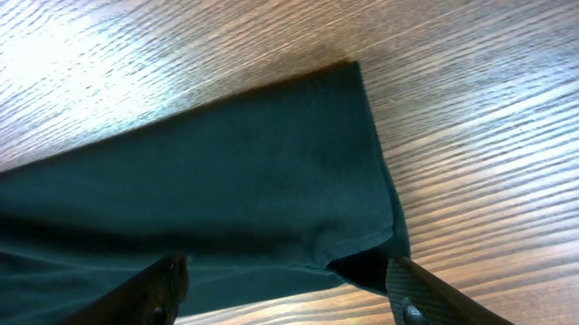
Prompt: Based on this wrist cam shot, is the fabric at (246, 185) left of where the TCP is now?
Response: yes

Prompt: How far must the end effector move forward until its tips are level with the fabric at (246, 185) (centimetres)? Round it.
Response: 8cm

